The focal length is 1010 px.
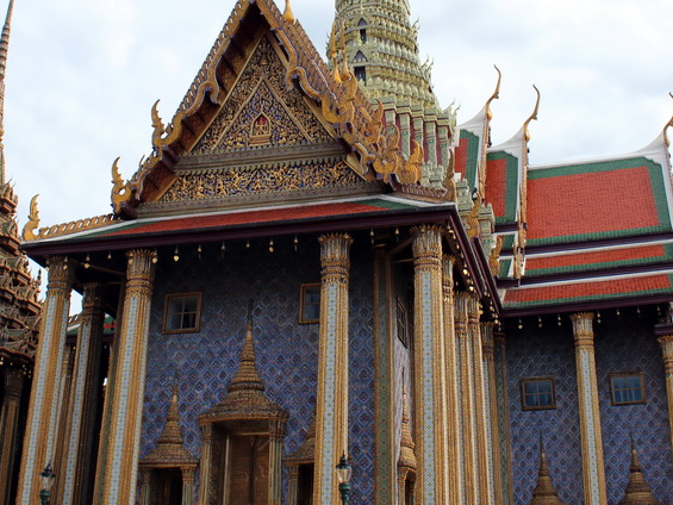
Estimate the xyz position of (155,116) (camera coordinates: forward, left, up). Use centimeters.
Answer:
(1645, 297, 224)

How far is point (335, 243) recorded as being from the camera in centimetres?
1477

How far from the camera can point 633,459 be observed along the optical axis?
1930cm

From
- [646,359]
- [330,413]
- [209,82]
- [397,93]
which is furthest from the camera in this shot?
[397,93]

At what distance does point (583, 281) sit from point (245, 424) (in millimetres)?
8286

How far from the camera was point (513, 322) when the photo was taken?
20332mm

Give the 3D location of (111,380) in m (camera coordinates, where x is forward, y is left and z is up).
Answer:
(15.76, 3.50, -1.98)

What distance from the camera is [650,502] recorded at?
18.8m

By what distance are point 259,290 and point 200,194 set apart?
185 cm

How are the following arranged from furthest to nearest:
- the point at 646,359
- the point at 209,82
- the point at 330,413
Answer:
the point at 646,359 > the point at 209,82 > the point at 330,413

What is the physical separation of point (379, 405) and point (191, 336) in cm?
338

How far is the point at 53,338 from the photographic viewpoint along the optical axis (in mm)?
15921

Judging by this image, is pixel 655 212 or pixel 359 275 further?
pixel 655 212

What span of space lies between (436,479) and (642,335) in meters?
8.43

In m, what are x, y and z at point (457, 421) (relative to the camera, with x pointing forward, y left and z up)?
(15.94, -1.89, -2.62)

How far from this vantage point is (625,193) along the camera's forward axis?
22.9 metres

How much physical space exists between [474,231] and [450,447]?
14.6 feet

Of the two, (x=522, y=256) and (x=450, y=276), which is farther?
(x=522, y=256)

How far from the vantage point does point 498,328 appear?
66.8 ft

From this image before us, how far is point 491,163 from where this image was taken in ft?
79.5

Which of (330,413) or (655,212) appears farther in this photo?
(655,212)

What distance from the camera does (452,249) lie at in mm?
15794

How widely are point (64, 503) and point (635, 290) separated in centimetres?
1113
